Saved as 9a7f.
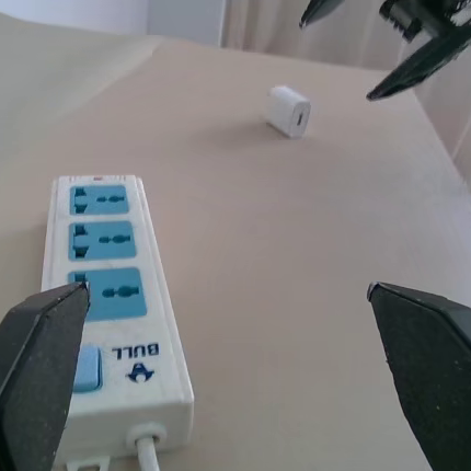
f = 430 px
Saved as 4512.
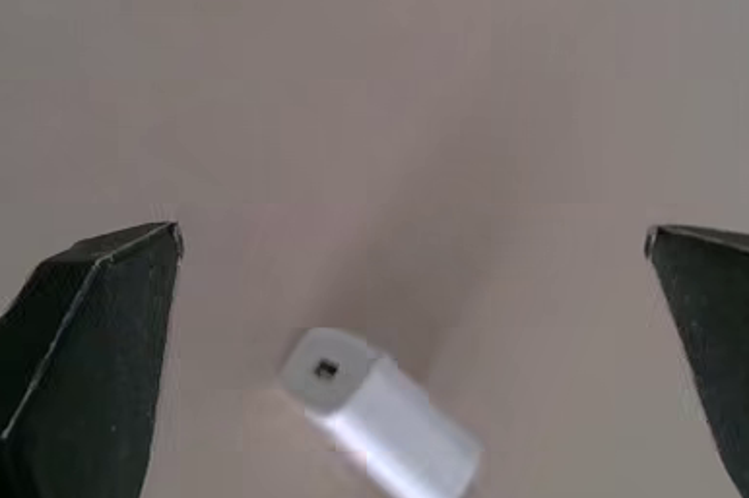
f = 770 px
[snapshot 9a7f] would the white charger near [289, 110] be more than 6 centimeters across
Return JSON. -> {"estimate": false}
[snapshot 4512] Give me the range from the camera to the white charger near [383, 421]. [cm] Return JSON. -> {"estimate_cm": 21.1}
